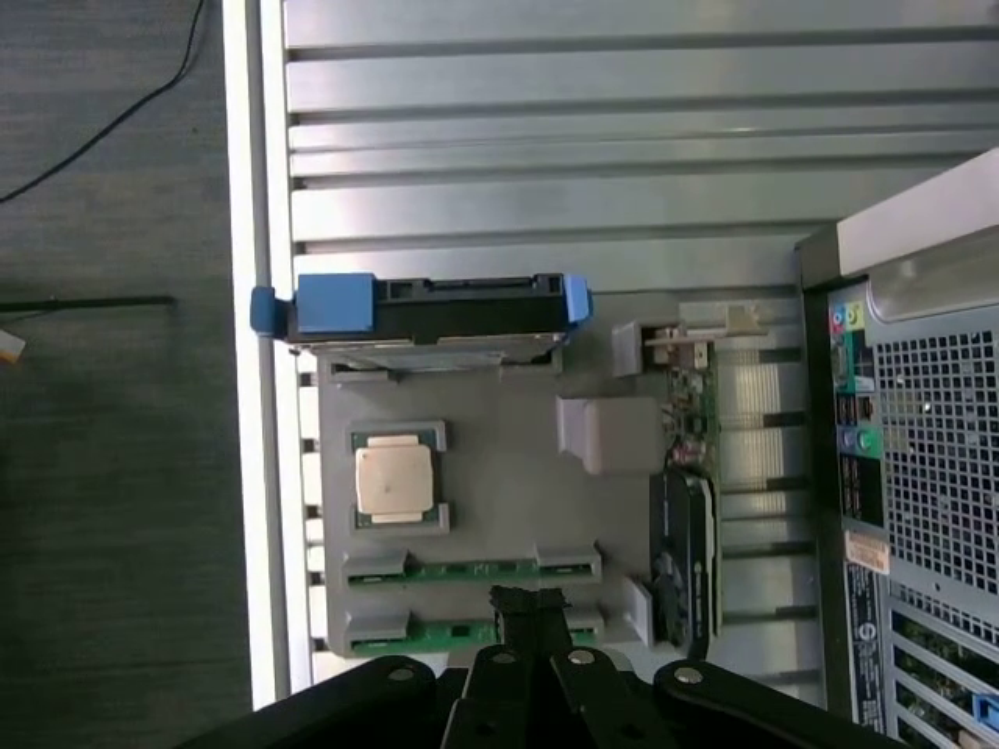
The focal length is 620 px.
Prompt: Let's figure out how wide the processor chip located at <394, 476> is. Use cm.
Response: 4.3 cm

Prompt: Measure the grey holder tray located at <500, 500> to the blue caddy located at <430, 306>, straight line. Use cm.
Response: 17.6 cm

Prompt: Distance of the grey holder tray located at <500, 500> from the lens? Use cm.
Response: 36.4 cm

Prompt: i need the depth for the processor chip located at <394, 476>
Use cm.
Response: 34.9 cm

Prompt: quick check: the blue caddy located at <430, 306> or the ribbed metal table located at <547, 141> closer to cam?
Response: the blue caddy

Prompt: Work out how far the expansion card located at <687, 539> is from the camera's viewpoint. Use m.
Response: 0.295 m

